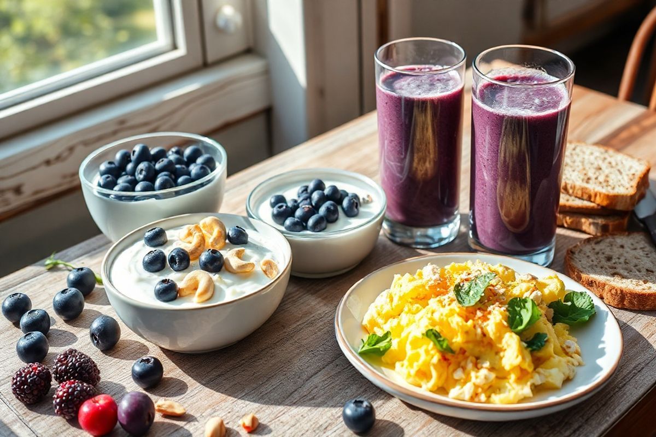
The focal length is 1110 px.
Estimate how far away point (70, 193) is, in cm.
115.5
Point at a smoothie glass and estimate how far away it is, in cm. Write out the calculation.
Position in the image: (518, 149)
Edge pixels: (512, 253), (524, 47)
Apparent span = sqrt((524 - 512)^2 + (253 - 47)^2) = 206 px
True span ≈ 15.3 cm
Depth = focal length * true span / apparent span = 1110 * 15.3 / 206 = 82.4 cm
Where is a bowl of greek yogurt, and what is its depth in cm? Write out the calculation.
Position in the image: (197, 279)
Edge pixels: (106, 291), (290, 268)
Apparent span = sqrt((290 - 106)^2 + (291 - 268)^2) = 185 px
True span ≈ 12.9 cm
Depth = focal length * true span / apparent span = 1110 * 12.9 / 185 = 77.4 cm
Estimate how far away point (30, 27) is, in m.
1.13
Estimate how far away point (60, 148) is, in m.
1.10
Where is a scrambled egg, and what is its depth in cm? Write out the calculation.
Position in the image: (472, 334)
Edge pixels: (366, 314), (580, 358)
Apparent span = sqrt((580 - 366)^2 + (358 - 314)^2) = 218 px
True span ≈ 14.1 cm
Depth = focal length * true span / apparent span = 1110 * 14.1 / 218 = 71.8 cm
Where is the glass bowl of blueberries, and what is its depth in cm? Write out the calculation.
Position in the image: (151, 180)
Edge pixels: (85, 194), (226, 163)
Apparent span = sqrt((226 - 85)^2 + (194 - 163)^2) = 144 px
True span ≈ 11.5 cm
Depth = focal length * true span / apparent span = 1110 * 11.5 / 144 = 88.6 cm
